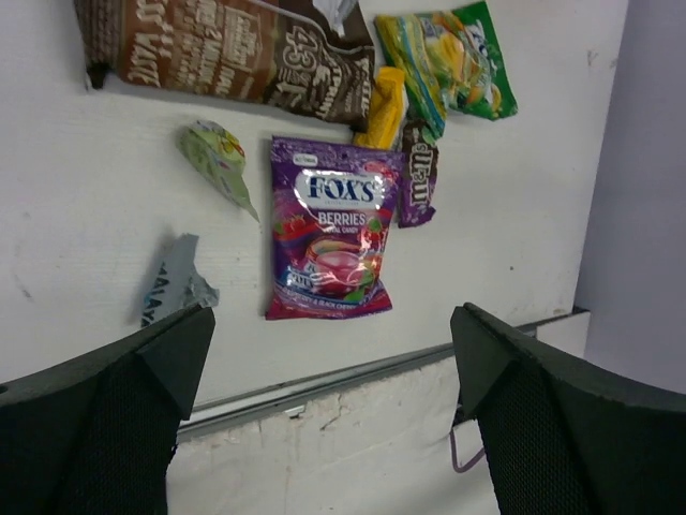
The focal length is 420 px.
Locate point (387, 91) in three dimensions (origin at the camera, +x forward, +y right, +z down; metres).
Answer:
(0.400, 0.036, -0.162)

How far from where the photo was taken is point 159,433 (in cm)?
10.8

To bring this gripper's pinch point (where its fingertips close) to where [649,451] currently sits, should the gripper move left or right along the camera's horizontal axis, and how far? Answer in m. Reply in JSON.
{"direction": "right", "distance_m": 0.045}

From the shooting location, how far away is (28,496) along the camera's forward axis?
0.070 meters

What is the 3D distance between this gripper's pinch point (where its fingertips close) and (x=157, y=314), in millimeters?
221

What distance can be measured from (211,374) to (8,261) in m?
0.182

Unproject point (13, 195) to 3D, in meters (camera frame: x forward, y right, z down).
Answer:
(0.275, -0.224, -0.043)

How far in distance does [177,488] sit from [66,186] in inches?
10.95

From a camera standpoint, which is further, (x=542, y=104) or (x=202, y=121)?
(x=542, y=104)

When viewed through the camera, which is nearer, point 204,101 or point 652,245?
point 204,101

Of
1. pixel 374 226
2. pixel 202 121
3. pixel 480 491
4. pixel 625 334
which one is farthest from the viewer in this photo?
pixel 625 334

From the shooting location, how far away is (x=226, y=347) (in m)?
0.390

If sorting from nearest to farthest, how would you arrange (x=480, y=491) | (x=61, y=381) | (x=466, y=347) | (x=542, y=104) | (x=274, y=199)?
1. (x=61, y=381)
2. (x=466, y=347)
3. (x=274, y=199)
4. (x=542, y=104)
5. (x=480, y=491)

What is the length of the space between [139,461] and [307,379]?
1.197 ft

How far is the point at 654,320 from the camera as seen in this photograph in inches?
29.39

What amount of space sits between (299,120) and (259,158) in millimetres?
54

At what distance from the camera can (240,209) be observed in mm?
372

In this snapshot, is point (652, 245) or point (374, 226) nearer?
point (374, 226)

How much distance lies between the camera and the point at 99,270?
0.314 meters

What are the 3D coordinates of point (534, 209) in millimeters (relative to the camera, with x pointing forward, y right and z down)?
(658, 292, -81)

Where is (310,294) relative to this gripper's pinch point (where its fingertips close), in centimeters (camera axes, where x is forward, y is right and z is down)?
(24.8, -2.9, 0.7)

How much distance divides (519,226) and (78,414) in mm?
650

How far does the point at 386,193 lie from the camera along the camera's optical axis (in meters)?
0.426

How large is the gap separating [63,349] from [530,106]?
2.053ft

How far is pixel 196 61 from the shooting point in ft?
0.922

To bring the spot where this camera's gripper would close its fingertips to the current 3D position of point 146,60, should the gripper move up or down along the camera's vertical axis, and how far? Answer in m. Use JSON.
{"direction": "up", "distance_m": 0.153}

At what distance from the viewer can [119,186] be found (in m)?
0.311
